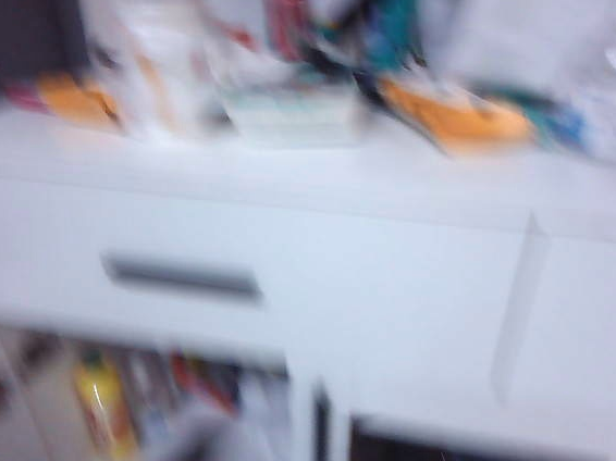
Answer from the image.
### Project the fingertip-to-handle at 125,270 vector onto the approach axis: how long is it? Round it.
0.33 m.

### What direction, left or right, puts the gripper in line with the handle at 125,270?
Left.

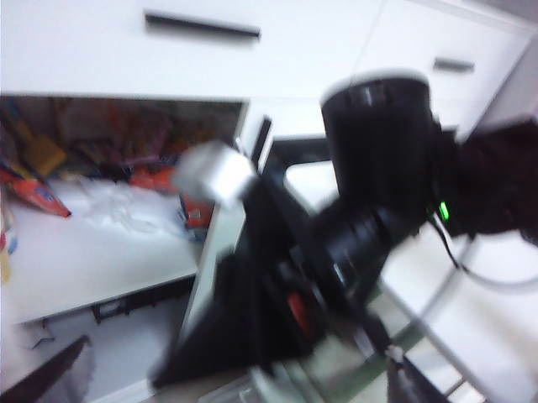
### Project the fingertip-to-horizontal black handle at 155,20 vector onto the approach axis: how long is it? Round it.
0.39 m.

### What direction, left or right, puts the gripper in line with the horizontal black handle at 155,20?
Left.

